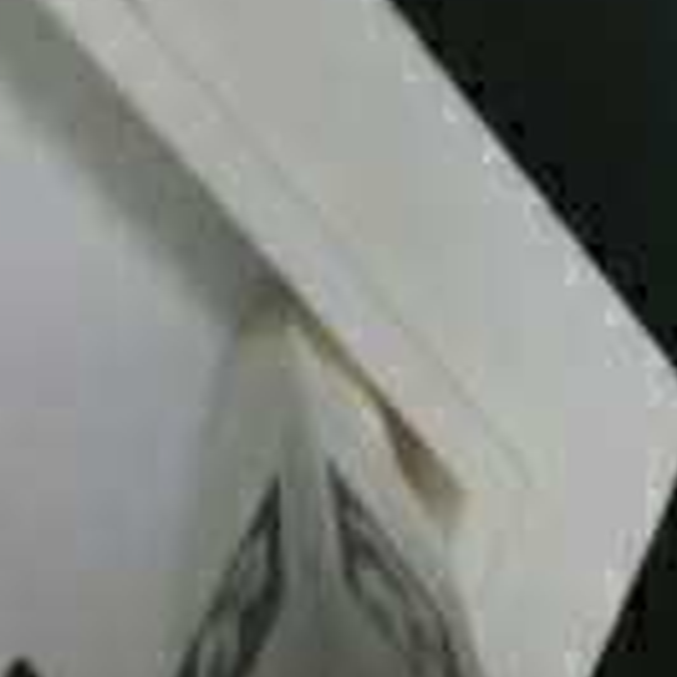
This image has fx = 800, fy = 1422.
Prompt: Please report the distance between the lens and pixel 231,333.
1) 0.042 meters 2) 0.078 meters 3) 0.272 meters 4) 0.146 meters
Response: 4

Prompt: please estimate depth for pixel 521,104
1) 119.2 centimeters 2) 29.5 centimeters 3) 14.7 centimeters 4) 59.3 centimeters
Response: 3

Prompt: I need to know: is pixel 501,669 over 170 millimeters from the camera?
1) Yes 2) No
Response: 2

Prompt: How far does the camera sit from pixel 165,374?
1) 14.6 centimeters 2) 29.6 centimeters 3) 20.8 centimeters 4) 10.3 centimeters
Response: 1

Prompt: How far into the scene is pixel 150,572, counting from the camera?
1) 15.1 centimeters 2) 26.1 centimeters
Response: 1

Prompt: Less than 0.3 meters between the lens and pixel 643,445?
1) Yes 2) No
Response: 1

